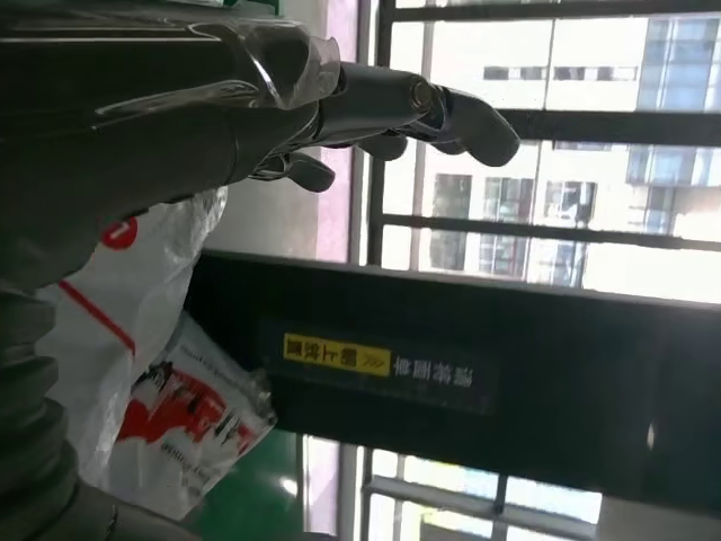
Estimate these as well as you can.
Tell me: point (x=603, y=312) or point (x=374, y=417), which is nearer the camera?
Answer:
point (x=603, y=312)
Is it more than 30 inches from the camera to point (x=403, y=388)?
Answer:
No.
how far is it point (x=513, y=497) to point (x=206, y=269)
(in inches)
Answer:
84.8
Say the depth of point (x=559, y=407). (in inches)
Answer:
13.1
Estimate how far from the lens point (x=536, y=357) is. (in inches)
Answer:
13.2
Give the depth of point (x=513, y=497) relative to the camera. (in inches)
Answer:
83.8
